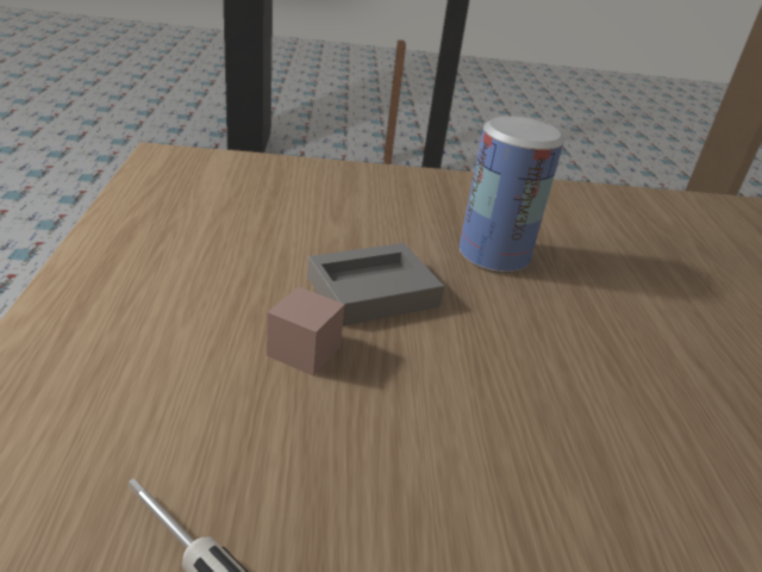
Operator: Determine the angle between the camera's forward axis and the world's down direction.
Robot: 57 degrees.
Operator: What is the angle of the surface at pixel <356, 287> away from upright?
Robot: 90 degrees.
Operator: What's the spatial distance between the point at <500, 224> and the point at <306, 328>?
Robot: 20.9 centimeters.
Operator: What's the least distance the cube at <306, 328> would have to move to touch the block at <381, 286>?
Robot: 2.0 centimeters.
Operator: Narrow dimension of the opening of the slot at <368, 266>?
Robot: 2.6 centimeters.
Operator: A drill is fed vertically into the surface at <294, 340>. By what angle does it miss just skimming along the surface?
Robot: 0 degrees.
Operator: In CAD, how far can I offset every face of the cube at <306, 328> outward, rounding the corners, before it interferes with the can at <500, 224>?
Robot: 16.8 centimeters.
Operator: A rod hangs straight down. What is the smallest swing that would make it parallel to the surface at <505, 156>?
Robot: 0 degrees.
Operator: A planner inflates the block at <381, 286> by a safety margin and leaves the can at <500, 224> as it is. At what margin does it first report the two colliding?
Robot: 5.7 centimeters.
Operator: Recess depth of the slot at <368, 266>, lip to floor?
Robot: 1.1 centimeters.
